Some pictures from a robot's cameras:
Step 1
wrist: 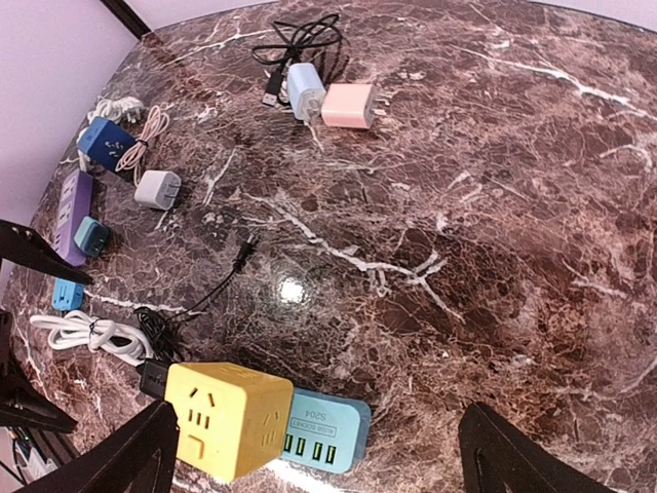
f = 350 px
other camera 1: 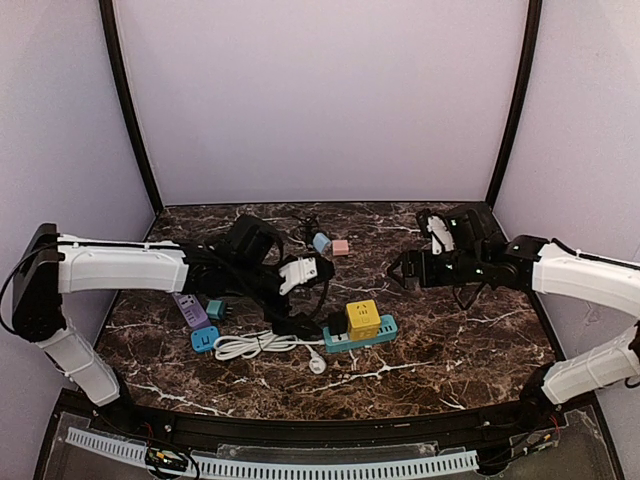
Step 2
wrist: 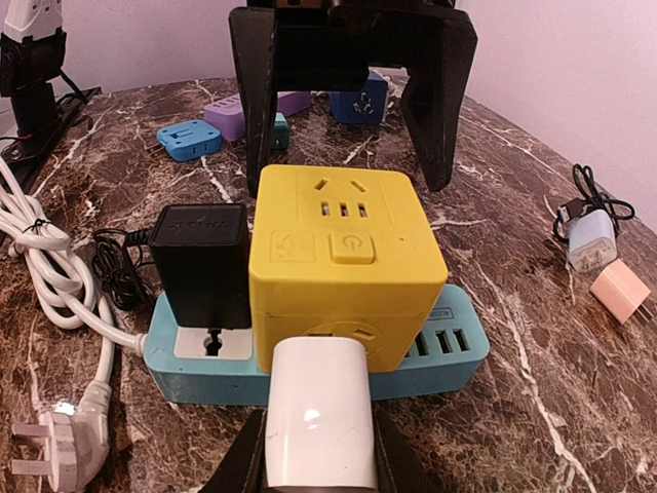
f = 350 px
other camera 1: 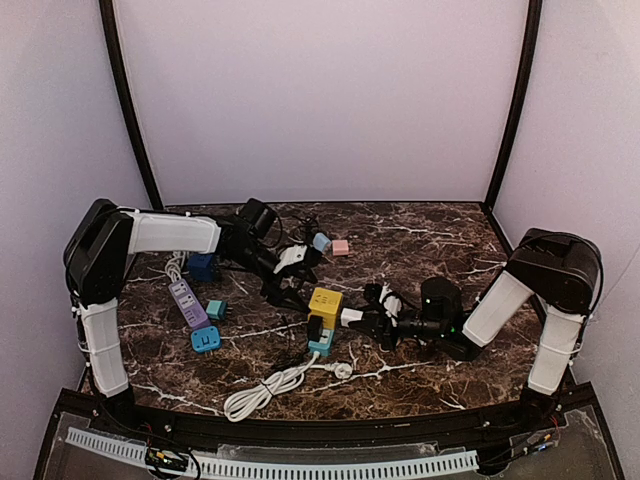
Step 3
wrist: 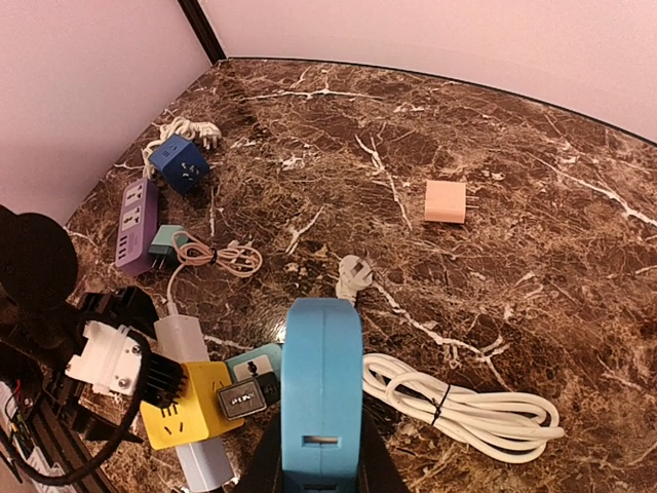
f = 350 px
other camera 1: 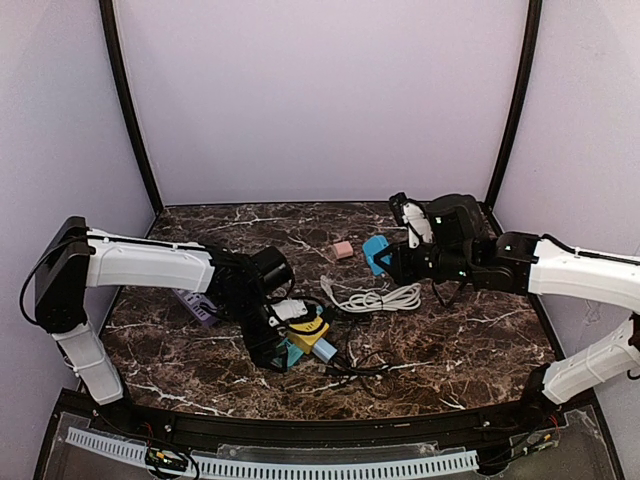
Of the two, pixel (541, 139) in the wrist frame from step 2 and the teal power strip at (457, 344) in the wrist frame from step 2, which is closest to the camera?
The teal power strip at (457, 344) in the wrist frame from step 2
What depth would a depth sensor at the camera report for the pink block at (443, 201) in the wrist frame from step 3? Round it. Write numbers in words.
Thirty-four centimetres
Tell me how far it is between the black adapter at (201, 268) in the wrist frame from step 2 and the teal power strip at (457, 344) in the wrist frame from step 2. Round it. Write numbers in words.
Twelve centimetres
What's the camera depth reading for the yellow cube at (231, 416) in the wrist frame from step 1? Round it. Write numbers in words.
Seventeen centimetres
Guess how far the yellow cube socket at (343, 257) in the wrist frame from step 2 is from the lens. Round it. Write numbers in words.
Ten centimetres
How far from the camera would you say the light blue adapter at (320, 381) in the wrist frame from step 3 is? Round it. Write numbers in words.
Seven centimetres
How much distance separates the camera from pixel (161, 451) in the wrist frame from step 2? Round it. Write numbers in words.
Thirteen centimetres
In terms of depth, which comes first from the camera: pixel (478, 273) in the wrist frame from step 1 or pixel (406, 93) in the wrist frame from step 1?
Pixel (478, 273) in the wrist frame from step 1
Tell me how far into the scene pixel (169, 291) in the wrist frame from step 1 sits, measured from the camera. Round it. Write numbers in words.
Thirty-three centimetres
